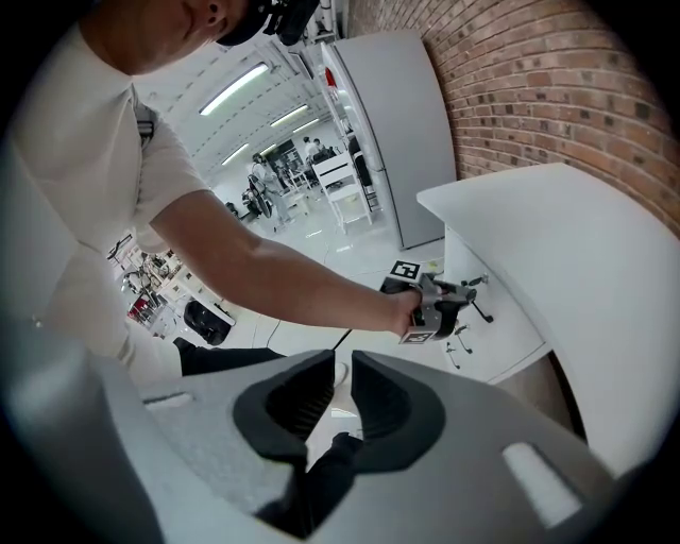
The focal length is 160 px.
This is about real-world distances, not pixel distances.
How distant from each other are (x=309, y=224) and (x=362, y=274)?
5.830ft

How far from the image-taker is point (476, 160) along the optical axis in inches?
27.29

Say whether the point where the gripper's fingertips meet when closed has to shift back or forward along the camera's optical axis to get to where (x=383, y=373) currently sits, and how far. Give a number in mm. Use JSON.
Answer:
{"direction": "back", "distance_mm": 33}

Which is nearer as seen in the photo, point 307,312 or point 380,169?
point 307,312

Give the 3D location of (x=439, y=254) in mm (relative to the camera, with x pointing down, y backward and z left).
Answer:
(-136, -1133, -754)

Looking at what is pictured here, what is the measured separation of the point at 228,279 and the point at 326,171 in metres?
1.647

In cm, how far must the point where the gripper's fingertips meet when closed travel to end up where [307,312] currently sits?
13.7

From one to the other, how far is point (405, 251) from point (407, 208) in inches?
14.82

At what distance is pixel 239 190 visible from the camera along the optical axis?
4.515 m

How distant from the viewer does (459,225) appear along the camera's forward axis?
0.235 meters

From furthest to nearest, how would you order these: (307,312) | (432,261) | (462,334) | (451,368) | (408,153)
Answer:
1. (432,261)
2. (408,153)
3. (451,368)
4. (462,334)
5. (307,312)

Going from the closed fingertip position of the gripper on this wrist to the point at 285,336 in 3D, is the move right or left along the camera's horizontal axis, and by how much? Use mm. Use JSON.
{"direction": "left", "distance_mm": 439}

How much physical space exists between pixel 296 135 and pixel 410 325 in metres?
5.707

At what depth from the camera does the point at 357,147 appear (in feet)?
5.655

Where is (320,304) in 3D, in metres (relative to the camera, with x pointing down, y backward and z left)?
(0.048, -0.236, 0.031)

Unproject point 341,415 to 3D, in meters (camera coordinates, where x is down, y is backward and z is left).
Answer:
(0.740, -0.671, -0.001)

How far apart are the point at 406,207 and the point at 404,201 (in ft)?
0.172

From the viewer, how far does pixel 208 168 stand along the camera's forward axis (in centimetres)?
418.2

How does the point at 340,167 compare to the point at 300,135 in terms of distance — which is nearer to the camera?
the point at 340,167

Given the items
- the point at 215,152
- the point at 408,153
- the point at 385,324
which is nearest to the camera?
the point at 385,324

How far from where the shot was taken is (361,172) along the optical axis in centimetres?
187.6

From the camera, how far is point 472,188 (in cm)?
28.4

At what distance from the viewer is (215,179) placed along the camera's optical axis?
4.397 metres

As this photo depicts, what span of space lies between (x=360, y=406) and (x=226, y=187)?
667.3cm

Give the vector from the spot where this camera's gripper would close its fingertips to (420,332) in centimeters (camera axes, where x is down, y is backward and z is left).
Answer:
(4.3, -13.0, -13.4)

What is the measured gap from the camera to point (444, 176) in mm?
902
